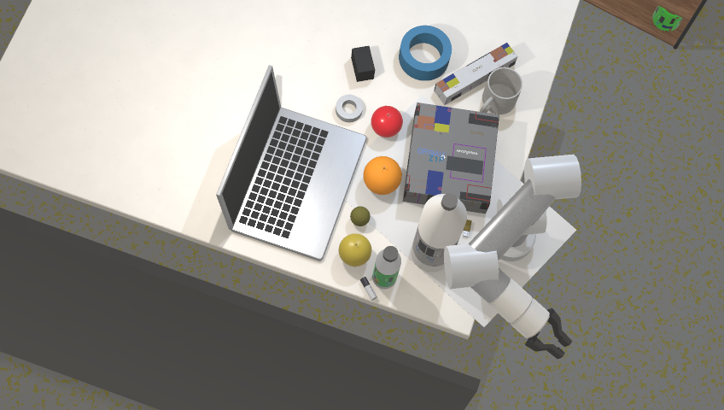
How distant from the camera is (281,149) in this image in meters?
2.703

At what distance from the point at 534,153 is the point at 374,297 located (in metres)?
1.157

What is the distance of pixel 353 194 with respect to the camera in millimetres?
2689

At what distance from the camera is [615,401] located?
3351mm

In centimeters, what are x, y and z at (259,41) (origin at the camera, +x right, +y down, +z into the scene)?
(-23.2, -36.9, 280.7)

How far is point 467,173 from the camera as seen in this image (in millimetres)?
2655

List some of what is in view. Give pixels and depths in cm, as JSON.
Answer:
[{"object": "bottle", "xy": [438, 231], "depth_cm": 241.4}, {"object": "laptop", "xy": [288, 176], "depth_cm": 268.1}]

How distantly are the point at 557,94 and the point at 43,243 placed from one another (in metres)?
1.959

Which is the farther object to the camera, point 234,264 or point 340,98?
point 234,264

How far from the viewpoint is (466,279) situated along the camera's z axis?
223.1 centimetres

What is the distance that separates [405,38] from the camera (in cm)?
277.7

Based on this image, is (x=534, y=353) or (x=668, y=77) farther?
(x=668, y=77)

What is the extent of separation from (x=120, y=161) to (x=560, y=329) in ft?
3.348

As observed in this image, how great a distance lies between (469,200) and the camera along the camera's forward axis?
2634 millimetres

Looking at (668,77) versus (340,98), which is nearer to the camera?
(340,98)

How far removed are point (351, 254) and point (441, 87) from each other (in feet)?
1.465

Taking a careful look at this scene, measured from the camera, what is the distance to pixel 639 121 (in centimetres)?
365.1

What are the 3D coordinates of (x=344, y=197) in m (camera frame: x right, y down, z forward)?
(-0.038, -0.016, 2.674)
